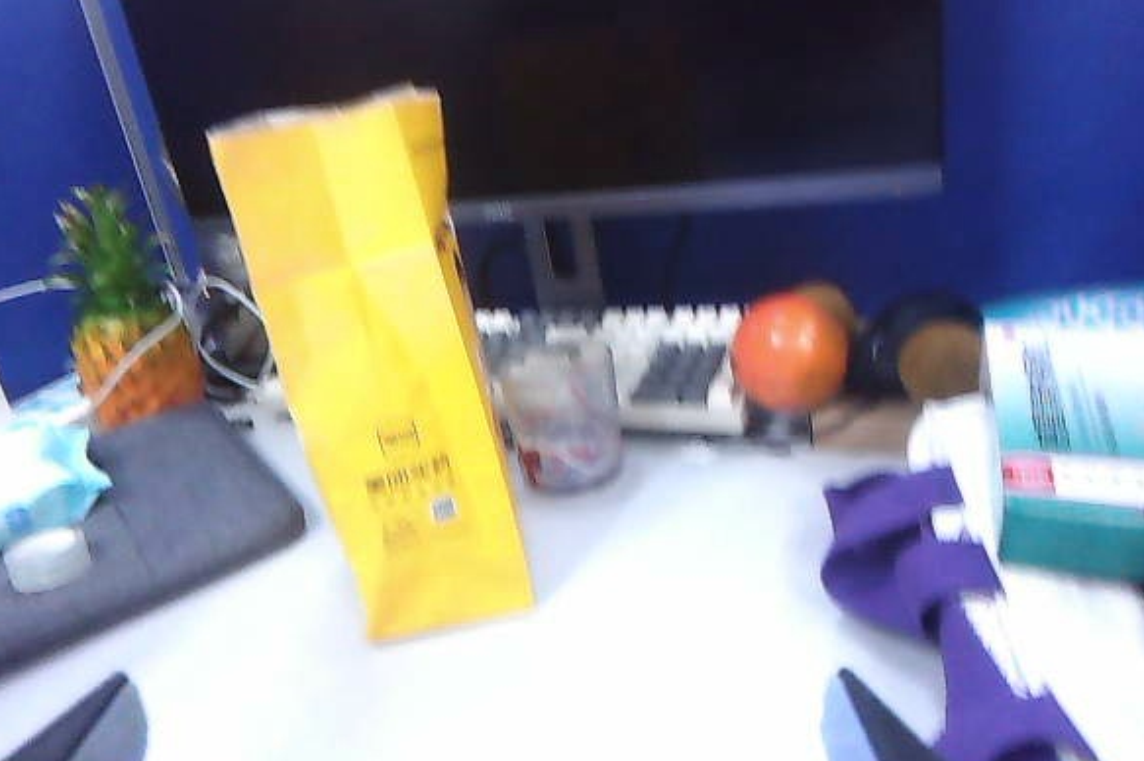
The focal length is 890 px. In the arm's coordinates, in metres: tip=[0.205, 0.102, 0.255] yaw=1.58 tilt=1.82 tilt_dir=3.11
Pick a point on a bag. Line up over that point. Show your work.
Bag: at (367, 363)
Spot straight below the gripper: below the picture
Error right in the picture ≈ -0.106 m
Error up in the picture ≈ 0.335 m
Picture right, in the arm's axes = (cos(yaw), sin(yaw)) = (cos(1.58), sin(1.58)) = (-0.009, 1.000)
Picture up, in the arm's axes = (-sin(yaw), cos(yaw)) = (-1.000, -0.009)
Move = error right · picture right + error up · picture up = -0.106 · (-0.009, 1.000) + 0.335 · (-1.000, -0.009) = (-0.334, -0.109) m
Goal = tip + move = (0.205, 0.102) + (-0.334, -0.109) = (-0.129, -0.007) m
Length of the move = √((-0.334)² + (-0.109)²) = 0.351 m
Lined up before the move (within 0.02 m)? 0.351 ≥ 0.02, so no
